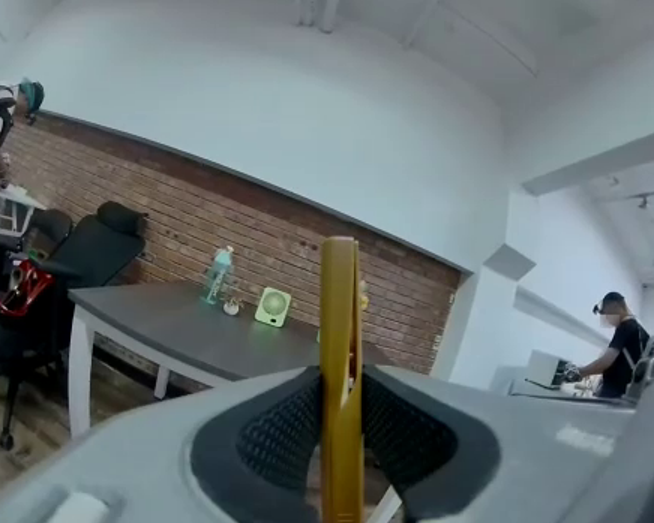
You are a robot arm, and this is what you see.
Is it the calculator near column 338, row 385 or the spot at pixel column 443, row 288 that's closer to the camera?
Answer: the calculator near column 338, row 385
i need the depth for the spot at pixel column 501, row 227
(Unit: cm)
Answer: around 123.2 centimeters
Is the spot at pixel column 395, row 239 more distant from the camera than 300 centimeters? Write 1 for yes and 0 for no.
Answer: 0
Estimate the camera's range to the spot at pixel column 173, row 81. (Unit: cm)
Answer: around 110.9 centimeters
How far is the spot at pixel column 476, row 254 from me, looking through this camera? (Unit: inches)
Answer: around 54.5 inches
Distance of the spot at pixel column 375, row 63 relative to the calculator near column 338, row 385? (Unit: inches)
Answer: around 79.5 inches
